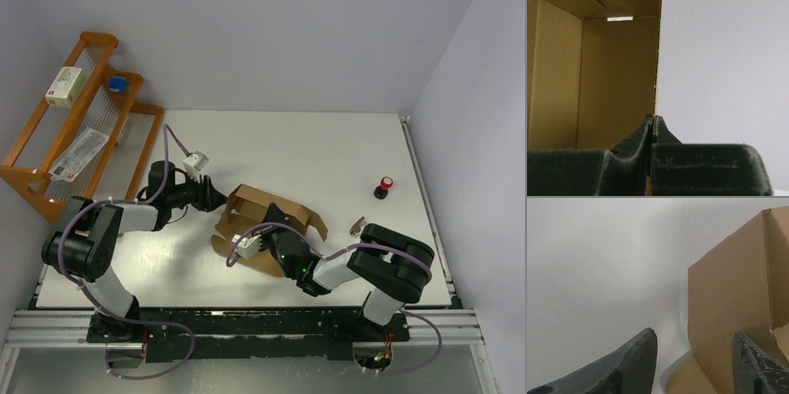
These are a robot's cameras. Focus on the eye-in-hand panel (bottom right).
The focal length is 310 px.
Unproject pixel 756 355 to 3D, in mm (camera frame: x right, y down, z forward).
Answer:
(34, 21, 105)

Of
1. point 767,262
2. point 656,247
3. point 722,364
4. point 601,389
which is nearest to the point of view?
point 601,389

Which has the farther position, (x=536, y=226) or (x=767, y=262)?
(x=536, y=226)

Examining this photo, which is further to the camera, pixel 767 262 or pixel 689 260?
pixel 689 260

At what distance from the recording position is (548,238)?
20.4 cm

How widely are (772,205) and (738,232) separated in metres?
0.145

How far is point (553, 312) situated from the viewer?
193 mm

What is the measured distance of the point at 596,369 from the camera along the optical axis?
9.7cm

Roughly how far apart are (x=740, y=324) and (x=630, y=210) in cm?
12.2

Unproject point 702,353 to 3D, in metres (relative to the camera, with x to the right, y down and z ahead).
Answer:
(0.029, 0.037, 0.195)

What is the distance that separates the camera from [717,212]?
251 millimetres

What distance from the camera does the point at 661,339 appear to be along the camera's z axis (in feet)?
0.681

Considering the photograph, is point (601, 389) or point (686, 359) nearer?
point (601, 389)

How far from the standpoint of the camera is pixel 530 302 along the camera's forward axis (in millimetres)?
191

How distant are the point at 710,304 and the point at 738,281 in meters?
0.031

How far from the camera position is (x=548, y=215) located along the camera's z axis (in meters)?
0.208

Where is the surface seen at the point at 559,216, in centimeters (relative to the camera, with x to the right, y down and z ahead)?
(-6.1, -5.1, 20.9)

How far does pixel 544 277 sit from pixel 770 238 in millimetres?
133

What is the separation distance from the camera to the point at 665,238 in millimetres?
230

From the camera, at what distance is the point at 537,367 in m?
0.182

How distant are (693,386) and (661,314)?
0.172ft

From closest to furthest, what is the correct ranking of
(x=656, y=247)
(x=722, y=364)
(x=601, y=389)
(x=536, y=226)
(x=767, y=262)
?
(x=601, y=389), (x=767, y=262), (x=722, y=364), (x=536, y=226), (x=656, y=247)
